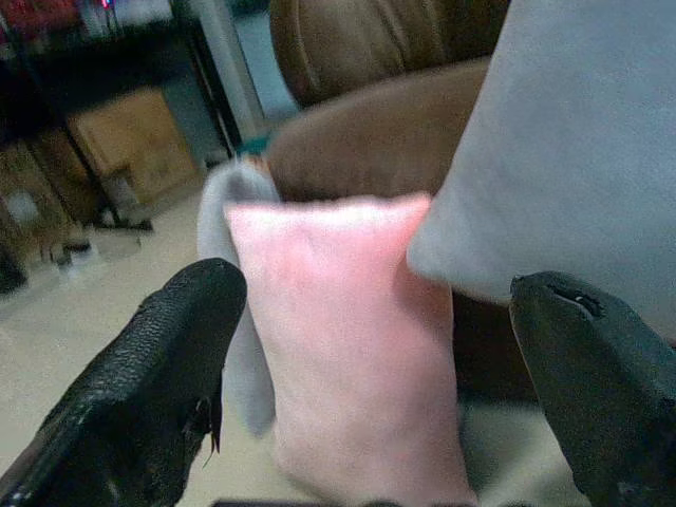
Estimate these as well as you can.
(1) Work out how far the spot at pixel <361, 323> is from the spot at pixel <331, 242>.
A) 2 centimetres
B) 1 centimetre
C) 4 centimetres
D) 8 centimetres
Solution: D
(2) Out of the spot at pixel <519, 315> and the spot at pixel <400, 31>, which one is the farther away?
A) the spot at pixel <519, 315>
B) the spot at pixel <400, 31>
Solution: B
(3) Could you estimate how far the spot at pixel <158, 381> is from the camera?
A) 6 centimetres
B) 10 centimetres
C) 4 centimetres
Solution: A
